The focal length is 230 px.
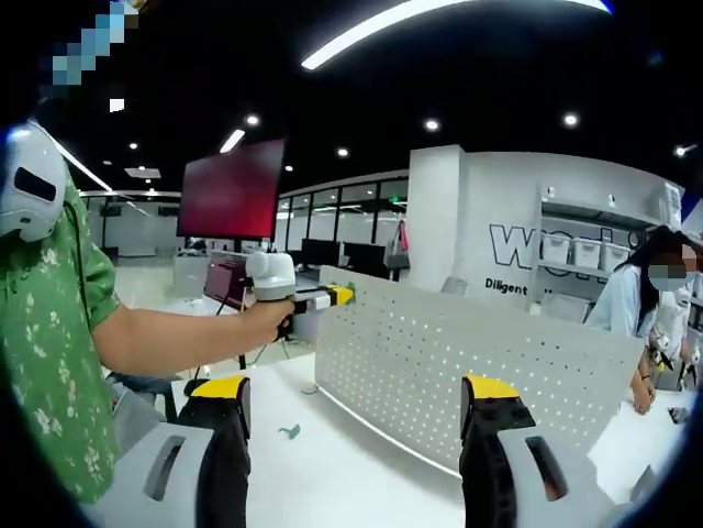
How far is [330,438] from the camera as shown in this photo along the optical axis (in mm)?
435

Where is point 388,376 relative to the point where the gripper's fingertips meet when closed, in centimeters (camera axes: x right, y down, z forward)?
(5.9, 16.3, 32.2)

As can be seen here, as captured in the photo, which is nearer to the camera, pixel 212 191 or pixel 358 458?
pixel 358 458

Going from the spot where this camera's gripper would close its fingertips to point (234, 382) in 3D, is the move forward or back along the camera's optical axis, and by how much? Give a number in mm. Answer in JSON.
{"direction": "back", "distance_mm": 34}

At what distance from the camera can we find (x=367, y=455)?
38.8cm

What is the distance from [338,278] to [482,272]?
7.967 ft

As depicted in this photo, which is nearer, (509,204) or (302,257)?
(509,204)

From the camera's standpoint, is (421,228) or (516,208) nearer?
(516,208)

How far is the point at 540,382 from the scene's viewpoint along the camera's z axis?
0.234 metres

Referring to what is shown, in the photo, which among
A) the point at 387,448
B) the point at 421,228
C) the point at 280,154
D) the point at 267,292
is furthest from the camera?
the point at 421,228

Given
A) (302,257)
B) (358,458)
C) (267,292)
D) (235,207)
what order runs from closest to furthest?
(267,292)
(358,458)
(235,207)
(302,257)

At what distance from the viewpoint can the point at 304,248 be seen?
3.122 metres

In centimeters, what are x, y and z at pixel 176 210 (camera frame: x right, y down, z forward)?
(-485.1, -167.5, 477.7)

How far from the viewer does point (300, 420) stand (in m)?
0.482

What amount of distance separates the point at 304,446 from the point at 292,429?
47 millimetres

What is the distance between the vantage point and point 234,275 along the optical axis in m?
0.857

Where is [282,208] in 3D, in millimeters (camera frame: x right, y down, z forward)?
(-1905, -1688, 5786)

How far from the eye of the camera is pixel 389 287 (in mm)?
446

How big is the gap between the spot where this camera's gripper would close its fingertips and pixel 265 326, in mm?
253

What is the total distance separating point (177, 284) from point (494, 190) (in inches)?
196.28

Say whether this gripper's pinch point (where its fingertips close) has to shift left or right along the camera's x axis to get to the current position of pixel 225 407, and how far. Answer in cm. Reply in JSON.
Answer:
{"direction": "left", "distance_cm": 6.4}

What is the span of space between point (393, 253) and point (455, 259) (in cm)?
76.5

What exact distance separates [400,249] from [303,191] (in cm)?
365.9

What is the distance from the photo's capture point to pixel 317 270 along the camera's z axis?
10.470 ft

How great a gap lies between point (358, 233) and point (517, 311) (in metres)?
4.296

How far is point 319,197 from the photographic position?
17.191 feet

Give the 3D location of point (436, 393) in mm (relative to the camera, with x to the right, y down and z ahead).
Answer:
(150, 222, 368)
